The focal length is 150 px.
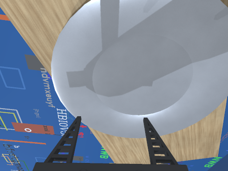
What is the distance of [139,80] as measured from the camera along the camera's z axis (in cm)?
19.2

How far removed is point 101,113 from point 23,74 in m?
0.12

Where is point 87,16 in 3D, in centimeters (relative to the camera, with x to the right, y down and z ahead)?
(-2.5, -6.3, 13.7)

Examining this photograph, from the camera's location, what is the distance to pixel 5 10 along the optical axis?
148mm

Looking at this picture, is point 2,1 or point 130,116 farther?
point 130,116

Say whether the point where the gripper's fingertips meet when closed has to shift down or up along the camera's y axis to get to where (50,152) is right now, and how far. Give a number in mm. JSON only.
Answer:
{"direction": "down", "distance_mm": 112}

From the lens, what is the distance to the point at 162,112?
0.23 meters

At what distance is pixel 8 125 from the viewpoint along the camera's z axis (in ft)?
0.87

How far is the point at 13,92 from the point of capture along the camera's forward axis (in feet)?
0.71

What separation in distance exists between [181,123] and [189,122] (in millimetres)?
11

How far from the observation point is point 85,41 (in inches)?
6.07

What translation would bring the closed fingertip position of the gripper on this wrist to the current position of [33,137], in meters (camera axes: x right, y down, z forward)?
(-0.153, 0.070, 0.150)

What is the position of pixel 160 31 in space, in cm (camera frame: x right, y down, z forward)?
(4.7, -5.4, 15.1)

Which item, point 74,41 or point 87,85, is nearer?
point 74,41

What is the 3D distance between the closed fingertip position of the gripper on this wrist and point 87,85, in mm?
73

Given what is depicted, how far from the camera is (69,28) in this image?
14.4 centimetres

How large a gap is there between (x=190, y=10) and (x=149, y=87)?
0.10 meters

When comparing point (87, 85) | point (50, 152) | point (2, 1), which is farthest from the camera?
point (50, 152)

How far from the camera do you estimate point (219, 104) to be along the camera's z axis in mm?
201

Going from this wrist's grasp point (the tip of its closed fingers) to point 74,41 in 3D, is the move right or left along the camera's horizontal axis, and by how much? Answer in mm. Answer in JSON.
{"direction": "left", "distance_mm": 39}

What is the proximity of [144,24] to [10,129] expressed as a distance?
0.947 feet

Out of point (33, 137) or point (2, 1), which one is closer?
point (2, 1)

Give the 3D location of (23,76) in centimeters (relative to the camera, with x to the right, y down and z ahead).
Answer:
(-11.9, -1.1, 19.9)

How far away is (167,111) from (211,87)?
0.07 m

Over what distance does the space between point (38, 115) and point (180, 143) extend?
261 millimetres

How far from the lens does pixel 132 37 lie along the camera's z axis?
0.16 m

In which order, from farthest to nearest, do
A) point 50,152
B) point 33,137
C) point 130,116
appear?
point 50,152
point 33,137
point 130,116
